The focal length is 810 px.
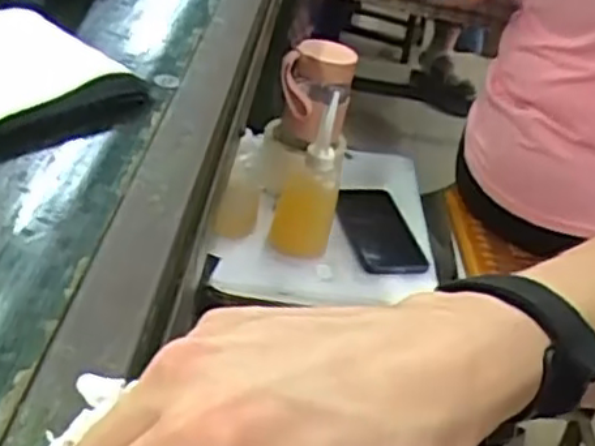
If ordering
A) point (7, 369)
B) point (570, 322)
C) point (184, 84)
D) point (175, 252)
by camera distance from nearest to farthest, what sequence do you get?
point (570, 322) → point (7, 369) → point (175, 252) → point (184, 84)

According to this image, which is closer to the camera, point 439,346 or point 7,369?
point 439,346

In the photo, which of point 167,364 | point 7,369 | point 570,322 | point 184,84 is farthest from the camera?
point 184,84

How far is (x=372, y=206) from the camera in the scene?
1.006 metres

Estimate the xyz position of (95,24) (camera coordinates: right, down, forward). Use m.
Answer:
(-0.167, -0.165, 0.674)

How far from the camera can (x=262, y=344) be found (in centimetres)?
26.1

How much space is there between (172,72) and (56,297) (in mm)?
260

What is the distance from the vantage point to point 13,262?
39.6 cm

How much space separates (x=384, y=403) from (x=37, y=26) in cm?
44.0

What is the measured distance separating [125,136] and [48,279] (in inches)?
5.79

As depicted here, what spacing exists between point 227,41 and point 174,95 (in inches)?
4.01

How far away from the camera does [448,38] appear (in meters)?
2.301

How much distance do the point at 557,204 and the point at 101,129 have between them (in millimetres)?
665

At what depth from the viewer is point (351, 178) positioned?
3.312 feet

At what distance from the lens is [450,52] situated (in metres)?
2.380

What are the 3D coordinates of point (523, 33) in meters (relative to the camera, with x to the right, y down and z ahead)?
(0.250, -0.210, 0.886)

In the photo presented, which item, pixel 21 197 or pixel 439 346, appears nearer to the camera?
pixel 439 346

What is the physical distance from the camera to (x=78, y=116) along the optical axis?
50.9 centimetres

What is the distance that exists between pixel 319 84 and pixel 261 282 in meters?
0.249

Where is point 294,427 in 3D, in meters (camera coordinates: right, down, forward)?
(-0.001, 0.060, 0.237)

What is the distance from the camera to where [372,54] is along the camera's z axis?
2478mm

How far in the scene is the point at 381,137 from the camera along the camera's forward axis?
235.3cm

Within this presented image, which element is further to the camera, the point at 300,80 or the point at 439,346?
the point at 300,80
